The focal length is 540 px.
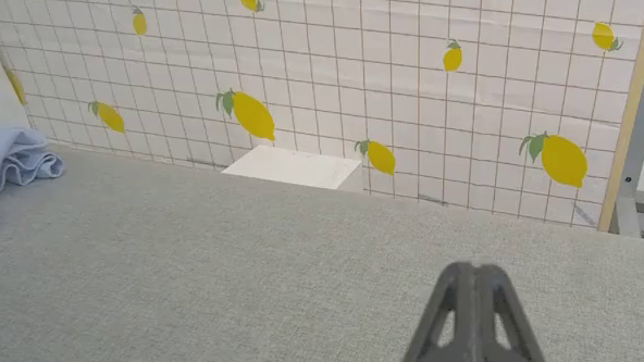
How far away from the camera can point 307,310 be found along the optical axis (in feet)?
1.069

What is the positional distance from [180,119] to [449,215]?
0.849 m

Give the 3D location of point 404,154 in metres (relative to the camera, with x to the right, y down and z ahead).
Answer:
(0.151, -0.049, 0.984)

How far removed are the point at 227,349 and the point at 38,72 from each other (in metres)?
1.151

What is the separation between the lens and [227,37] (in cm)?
103.6

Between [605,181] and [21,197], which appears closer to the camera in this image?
[21,197]

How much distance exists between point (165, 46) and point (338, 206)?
770mm

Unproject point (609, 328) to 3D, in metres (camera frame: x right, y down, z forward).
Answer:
(0.171, 0.089, 0.289)

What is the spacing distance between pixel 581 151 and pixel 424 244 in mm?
570

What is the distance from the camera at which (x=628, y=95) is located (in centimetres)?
75.7

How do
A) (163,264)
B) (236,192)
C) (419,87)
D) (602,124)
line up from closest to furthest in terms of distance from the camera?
(163,264)
(236,192)
(602,124)
(419,87)

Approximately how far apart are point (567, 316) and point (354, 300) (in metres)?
0.133

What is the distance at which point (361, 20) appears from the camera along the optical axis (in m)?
0.908

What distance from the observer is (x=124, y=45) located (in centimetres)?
114.8

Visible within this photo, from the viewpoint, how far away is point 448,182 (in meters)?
0.967

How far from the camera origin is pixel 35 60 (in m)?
1.269

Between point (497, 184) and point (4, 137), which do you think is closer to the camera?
point (4, 137)

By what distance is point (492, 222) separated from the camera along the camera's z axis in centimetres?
41.8

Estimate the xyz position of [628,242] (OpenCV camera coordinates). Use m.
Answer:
(0.241, 0.048, 0.383)

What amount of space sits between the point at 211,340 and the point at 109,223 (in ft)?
0.573

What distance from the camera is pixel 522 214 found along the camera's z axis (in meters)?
0.907

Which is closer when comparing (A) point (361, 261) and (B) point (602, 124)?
(A) point (361, 261)

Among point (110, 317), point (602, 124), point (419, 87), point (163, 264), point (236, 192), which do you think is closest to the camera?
point (110, 317)
